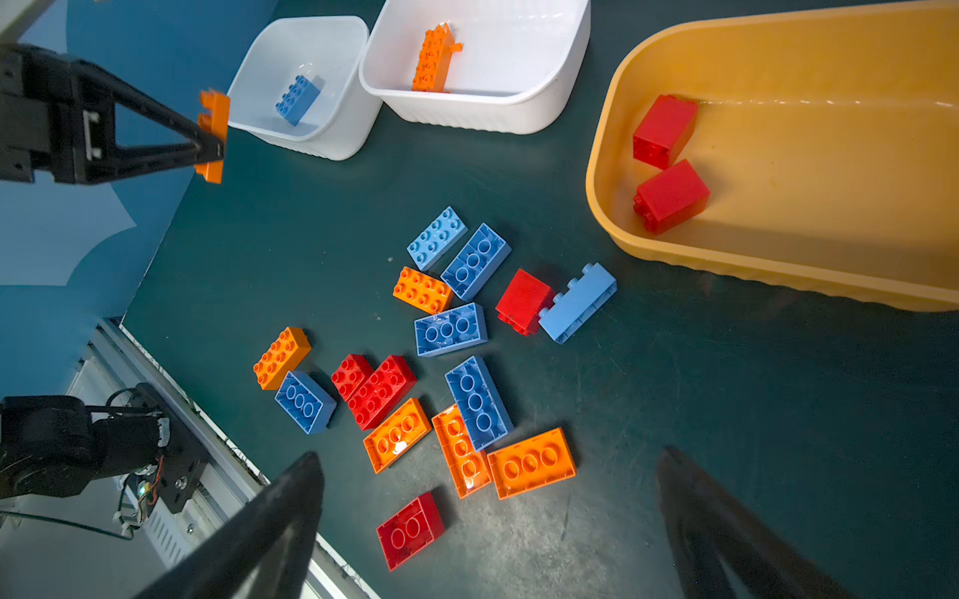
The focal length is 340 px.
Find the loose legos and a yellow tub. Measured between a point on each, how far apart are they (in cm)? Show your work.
Loose legos: at (452, 332), depth: about 31.0 cm
Yellow tub: at (778, 269), depth: about 19.5 cm
Difference in the image plane: about 20.4 cm
Depth difference = 31.0 - 19.5 = 11.5 cm
Straight-line distance = sqrt(difference in the image plane^2 + depth difference^2) = sqrt(20.4^2 + 11.5^2) = 23.4 cm
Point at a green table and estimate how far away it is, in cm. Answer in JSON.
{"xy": [725, 415], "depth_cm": 23.5}
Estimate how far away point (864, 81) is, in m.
0.237
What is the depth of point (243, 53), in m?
0.622
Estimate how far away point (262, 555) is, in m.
0.070
